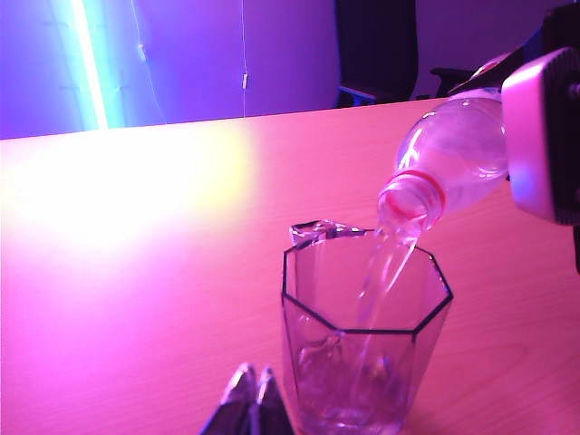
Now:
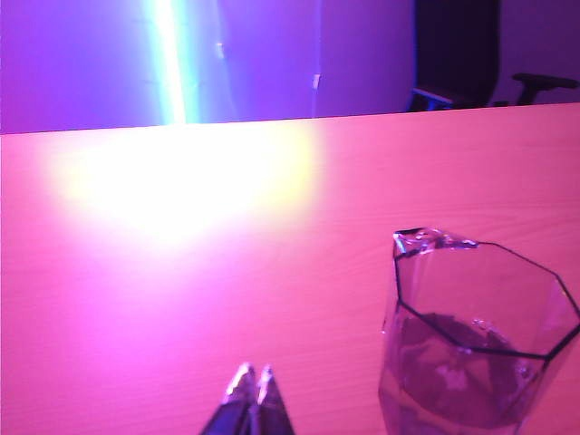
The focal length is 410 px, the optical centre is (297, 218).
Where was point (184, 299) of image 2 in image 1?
[90, 313]
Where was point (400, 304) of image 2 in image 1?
[284, 295]
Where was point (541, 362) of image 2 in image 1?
[409, 337]
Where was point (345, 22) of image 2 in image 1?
[269, 21]
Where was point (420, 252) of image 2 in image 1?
[312, 243]
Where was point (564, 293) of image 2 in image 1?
[436, 271]
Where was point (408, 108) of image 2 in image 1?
[335, 104]
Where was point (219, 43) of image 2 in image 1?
[140, 45]
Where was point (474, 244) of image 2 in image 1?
[361, 231]
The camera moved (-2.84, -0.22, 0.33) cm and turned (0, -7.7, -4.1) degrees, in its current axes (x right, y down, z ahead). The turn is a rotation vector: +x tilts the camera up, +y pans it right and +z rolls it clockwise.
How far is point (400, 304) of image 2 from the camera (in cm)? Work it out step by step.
Match in image 1: (284, 295)
Lens distortion: small
With the camera's turn undone = (284, 295) rotated by (0, 7.7, 4.1) degrees = (334, 296)
Parallax in x = 334 − 400 = -66 px
Pixels from centre = 334 − 297 = 37 px
Depth = (focal length × move right − pixels from centre × move ahead) / parallax = (410 × (-2.84) − 37 × 0.33) / (-66) = (-1164.4 − 12.21) / (-66) = -1176.61 / (-66) = 17.8 cm
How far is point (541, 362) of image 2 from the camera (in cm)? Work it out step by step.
Match in image 1: (409, 337)
Lens distortion: small
With the camera's turn undone = (409, 337) rotated by (0, 7.7, 4.1) degrees = (461, 353)
Parallax in x = 461 − 541 = -80 px
Pixels from centre = 461 − 297 = 164 px
Depth = (focal length × move right − pixels from centre × move ahead) / parallax = (410 × (-2.84) − 164 × 0.33) / (-80) = (-1164.4 − 54.12) / (-80) = -1218.52 / (-80) = 15.2 cm
